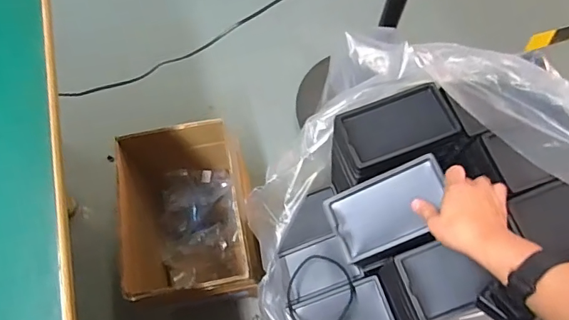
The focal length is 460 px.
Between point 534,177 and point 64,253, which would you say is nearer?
point 64,253

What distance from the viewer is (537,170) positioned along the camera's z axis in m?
0.59

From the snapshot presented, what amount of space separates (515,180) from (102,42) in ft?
4.65

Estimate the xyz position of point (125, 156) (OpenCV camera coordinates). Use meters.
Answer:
(-0.316, -0.007, 0.917)

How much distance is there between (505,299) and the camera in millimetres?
491

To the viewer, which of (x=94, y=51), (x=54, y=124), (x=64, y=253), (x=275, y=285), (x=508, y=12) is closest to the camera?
(x=64, y=253)

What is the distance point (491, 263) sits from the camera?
0.49 metres

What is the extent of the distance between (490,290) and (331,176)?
0.43 meters

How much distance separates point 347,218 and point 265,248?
227 millimetres

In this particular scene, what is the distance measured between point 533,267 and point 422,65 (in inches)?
12.89

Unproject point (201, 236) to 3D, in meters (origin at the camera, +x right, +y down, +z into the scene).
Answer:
(-0.188, 0.174, 1.047)

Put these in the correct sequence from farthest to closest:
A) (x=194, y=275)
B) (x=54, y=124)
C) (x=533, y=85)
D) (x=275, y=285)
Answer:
1. (x=194, y=275)
2. (x=275, y=285)
3. (x=533, y=85)
4. (x=54, y=124)

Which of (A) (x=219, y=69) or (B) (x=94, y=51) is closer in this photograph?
(A) (x=219, y=69)

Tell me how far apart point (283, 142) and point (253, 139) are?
87 millimetres

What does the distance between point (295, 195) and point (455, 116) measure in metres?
0.28

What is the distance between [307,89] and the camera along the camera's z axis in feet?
3.90

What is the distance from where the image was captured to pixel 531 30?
185.9cm

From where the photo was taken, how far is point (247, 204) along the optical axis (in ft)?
2.66

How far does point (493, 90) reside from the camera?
655 mm

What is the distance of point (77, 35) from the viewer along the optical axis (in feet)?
5.22

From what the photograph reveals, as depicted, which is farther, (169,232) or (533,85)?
(169,232)

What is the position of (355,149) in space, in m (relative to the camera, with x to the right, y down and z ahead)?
(0.103, -0.014, 0.665)

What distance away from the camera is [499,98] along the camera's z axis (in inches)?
25.63
